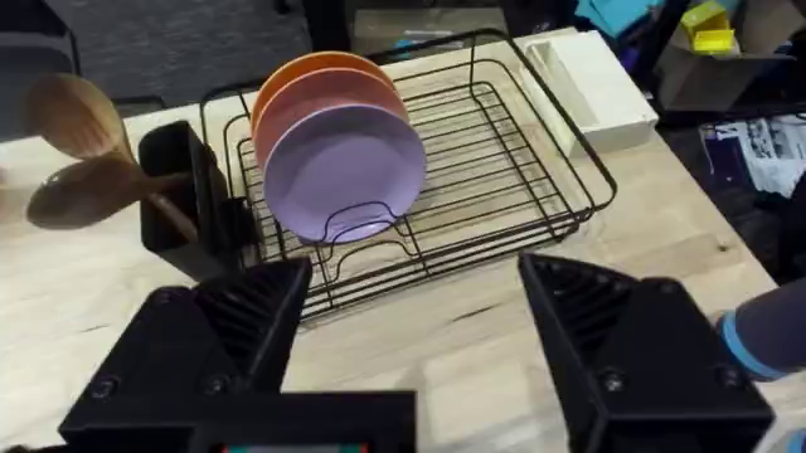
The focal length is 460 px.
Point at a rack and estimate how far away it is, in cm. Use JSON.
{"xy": [505, 164], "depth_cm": 61.2}
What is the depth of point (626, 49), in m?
1.74
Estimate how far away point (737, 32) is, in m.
1.71
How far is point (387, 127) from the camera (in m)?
0.48
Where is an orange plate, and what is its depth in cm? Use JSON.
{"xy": [315, 76], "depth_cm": 45.9}
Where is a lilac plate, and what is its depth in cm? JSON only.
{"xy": [346, 170], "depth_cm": 50.4}
